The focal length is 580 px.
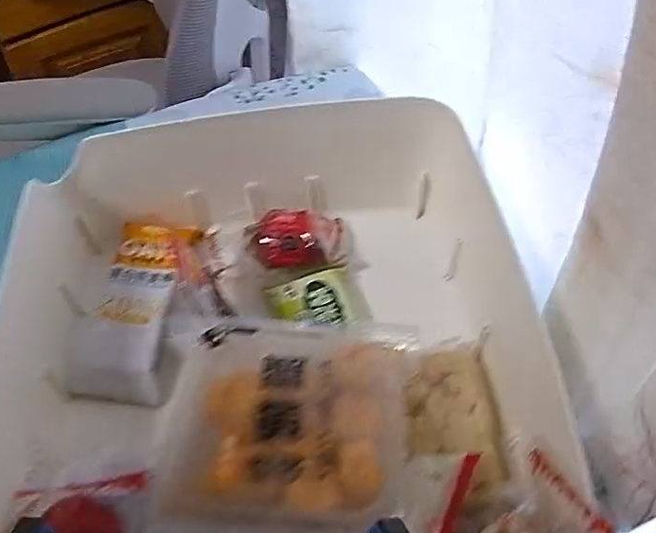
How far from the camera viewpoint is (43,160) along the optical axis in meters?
0.454

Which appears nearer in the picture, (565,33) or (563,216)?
(565,33)

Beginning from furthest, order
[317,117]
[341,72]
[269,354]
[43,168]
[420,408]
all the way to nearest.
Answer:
[341,72], [43,168], [317,117], [420,408], [269,354]

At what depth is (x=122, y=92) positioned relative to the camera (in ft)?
1.571

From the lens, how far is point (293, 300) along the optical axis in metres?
0.325

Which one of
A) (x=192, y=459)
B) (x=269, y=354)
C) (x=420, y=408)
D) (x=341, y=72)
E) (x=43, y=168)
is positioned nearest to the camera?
(x=192, y=459)

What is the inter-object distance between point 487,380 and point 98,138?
0.838 feet

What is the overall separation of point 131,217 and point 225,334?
171 millimetres

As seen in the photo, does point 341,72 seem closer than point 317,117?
No

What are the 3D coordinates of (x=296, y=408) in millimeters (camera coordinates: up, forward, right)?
(-50, 199, -11)

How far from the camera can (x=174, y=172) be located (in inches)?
13.67

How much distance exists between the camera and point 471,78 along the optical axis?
37.5 cm

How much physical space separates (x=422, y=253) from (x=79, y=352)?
0.713 ft

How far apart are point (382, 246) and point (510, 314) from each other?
126mm

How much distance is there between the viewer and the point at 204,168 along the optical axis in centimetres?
34.8

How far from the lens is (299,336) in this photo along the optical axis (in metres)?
0.229

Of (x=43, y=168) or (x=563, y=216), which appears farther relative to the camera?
(x=43, y=168)

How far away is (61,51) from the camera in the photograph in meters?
0.978

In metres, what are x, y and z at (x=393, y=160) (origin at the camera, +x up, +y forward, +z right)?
(0.067, 0.359, 0.042)

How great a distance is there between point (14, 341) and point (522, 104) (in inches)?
11.11

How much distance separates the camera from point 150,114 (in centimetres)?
47.4

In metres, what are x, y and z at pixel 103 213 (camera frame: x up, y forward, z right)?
(0.038, 0.358, -0.144)

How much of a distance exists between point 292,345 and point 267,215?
143 millimetres
